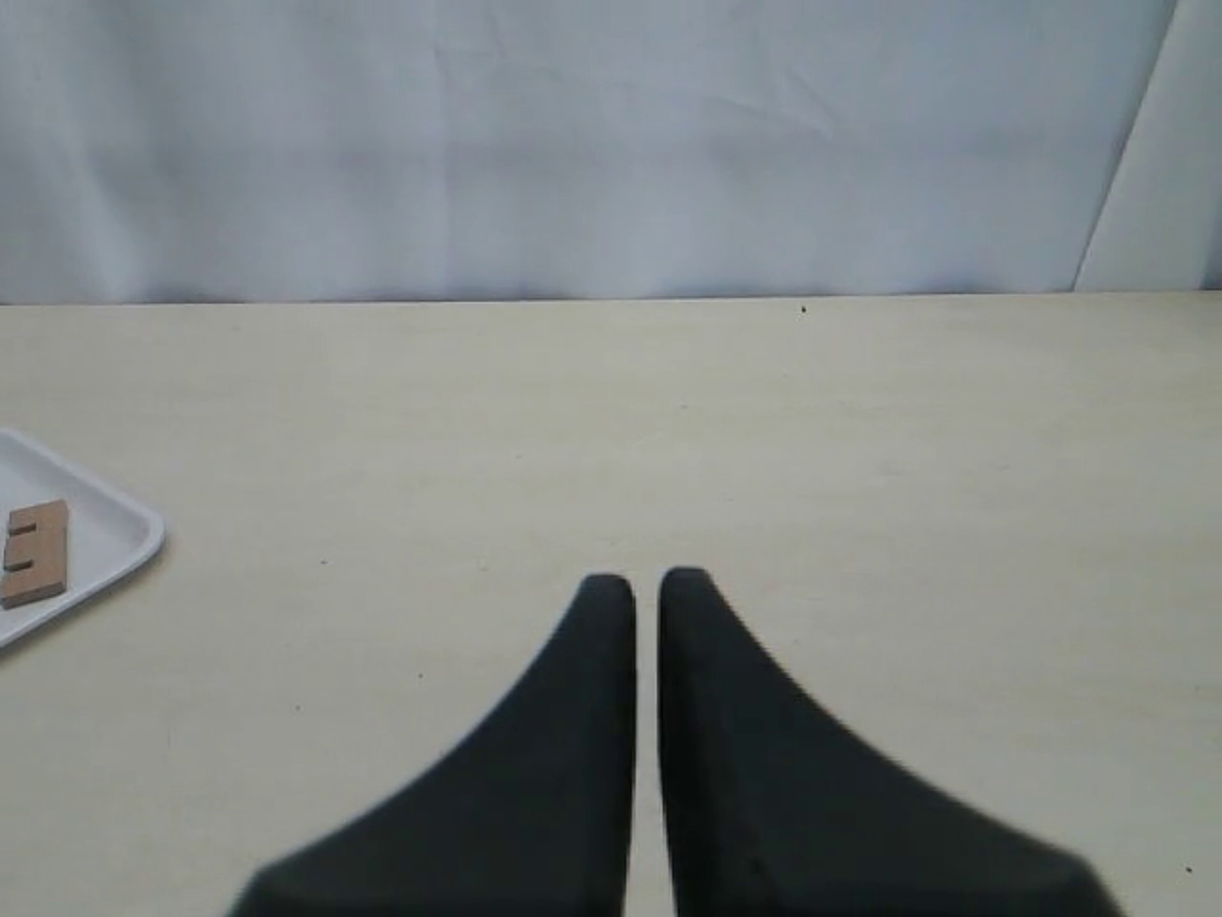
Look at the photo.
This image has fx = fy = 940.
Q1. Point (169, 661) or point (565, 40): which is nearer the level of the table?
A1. Point (169, 661).

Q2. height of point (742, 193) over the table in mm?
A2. 81 millimetres.

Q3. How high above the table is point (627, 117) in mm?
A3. 136 millimetres.

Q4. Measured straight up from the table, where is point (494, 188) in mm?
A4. 87 millimetres.

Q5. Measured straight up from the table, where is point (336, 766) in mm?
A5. 0 millimetres.

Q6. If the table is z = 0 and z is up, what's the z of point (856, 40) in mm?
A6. 182 millimetres.

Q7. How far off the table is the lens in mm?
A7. 280 millimetres.

